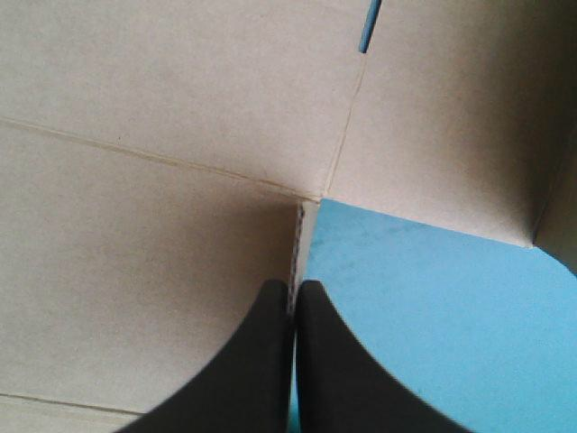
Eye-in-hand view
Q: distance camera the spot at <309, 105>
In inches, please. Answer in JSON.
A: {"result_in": 6.6}
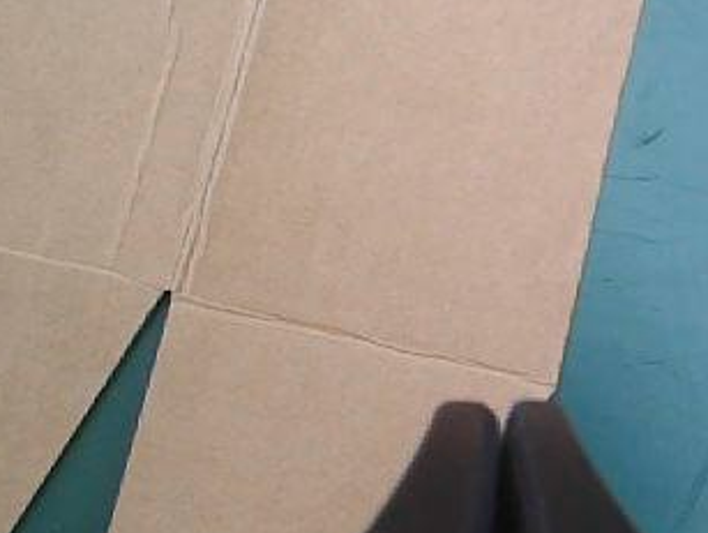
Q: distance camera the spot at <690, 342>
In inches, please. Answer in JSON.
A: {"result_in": 10.7}
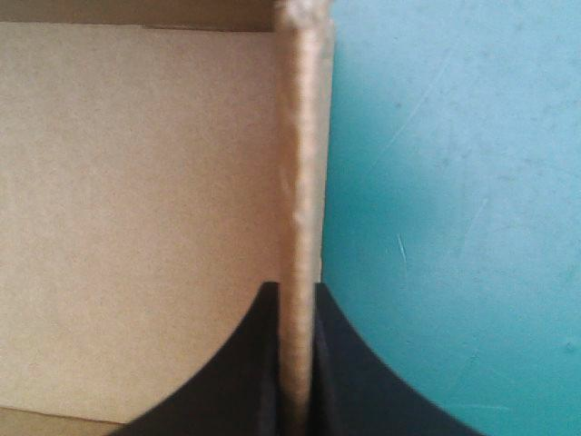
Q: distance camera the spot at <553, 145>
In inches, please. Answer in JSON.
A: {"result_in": 6.3}
